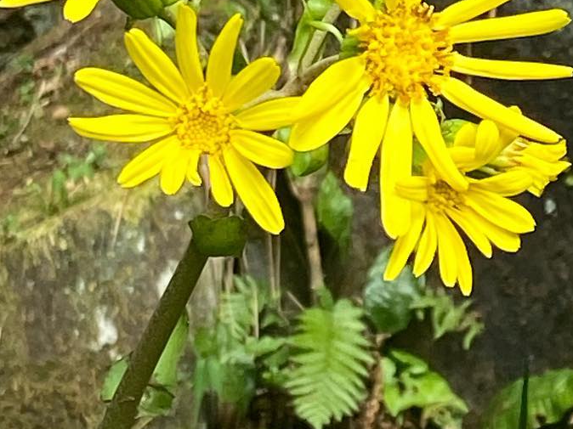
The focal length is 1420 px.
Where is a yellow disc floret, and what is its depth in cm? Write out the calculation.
Position in the image: (405, 53)
Opposite edges: (396, 5), (416, 99)
Size in the image = √((416 − 396)² + (99 − 5)²) = 96 px
Actual size ≈ 1.8 cm
Depth = focal length × actual size / size in the image = 1420 × 1.8 / 96 = 26.6 cm
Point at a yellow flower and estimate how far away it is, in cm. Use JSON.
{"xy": [416, 70], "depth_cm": 26.0}
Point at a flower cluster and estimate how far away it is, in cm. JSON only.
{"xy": [342, 87], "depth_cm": 25.0}
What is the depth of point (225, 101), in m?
0.25
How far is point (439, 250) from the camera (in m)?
0.27
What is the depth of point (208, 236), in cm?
24.6
